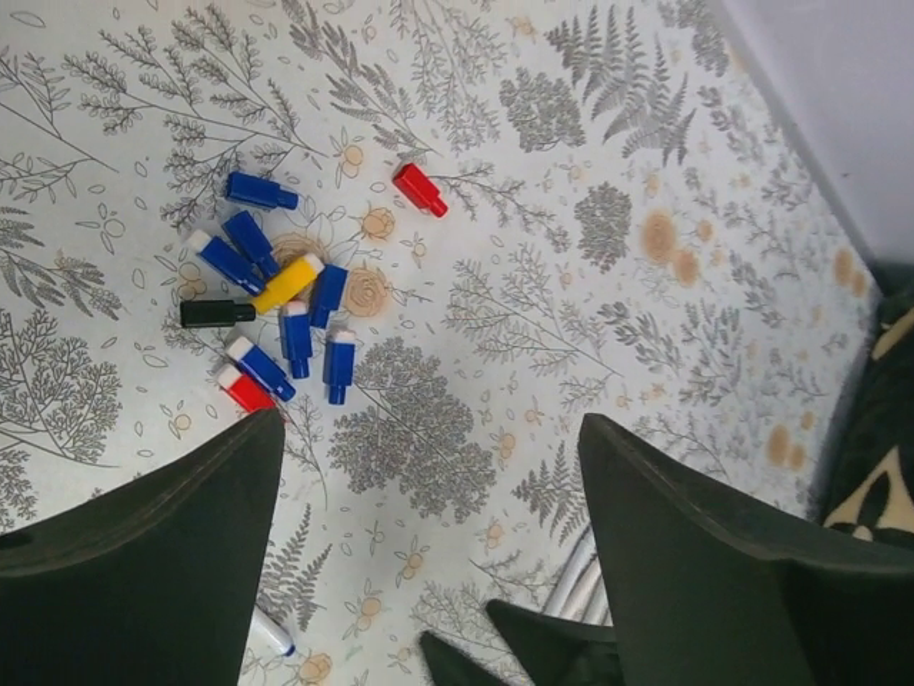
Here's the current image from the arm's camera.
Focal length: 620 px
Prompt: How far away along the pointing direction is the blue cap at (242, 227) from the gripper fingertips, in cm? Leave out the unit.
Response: 15.2

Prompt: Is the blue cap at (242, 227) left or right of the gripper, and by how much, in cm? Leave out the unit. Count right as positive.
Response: -9.5

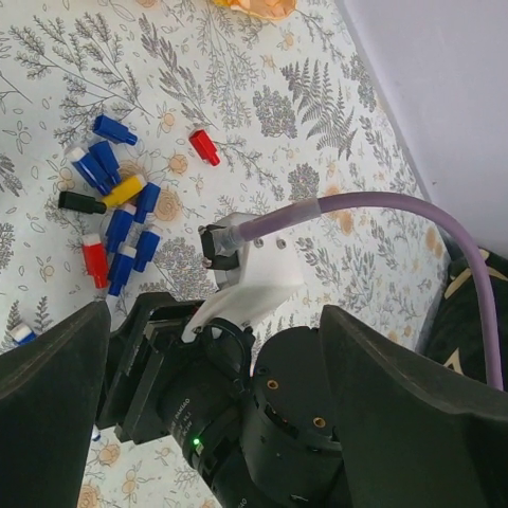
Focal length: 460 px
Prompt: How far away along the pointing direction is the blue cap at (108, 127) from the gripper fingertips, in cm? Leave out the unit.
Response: 21.4

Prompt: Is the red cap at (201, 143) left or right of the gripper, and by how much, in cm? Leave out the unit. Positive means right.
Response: -1.9

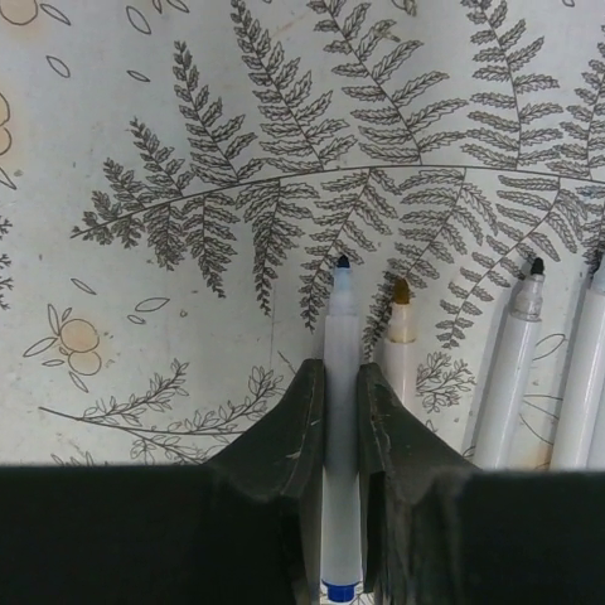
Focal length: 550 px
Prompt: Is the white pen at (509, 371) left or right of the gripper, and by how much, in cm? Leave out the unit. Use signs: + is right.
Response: 4.6

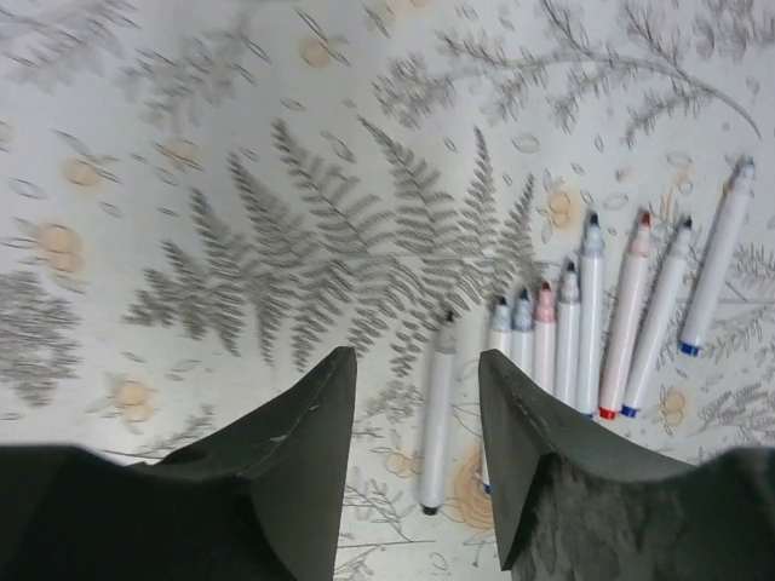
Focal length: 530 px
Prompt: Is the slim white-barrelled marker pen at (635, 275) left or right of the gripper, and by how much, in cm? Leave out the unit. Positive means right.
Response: 8.8

